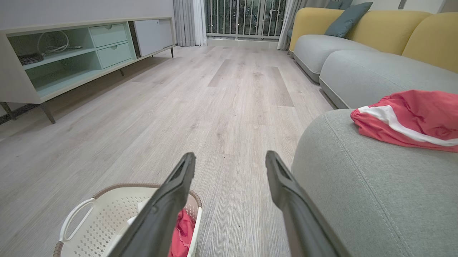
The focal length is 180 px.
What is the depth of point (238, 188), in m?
0.699
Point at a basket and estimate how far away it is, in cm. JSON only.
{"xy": [115, 201], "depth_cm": 51.0}
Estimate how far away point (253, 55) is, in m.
3.020
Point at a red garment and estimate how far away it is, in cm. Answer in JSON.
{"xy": [410, 120], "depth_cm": 32.9}
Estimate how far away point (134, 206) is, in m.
0.538
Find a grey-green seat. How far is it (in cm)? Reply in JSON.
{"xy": [380, 186], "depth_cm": 27.3}
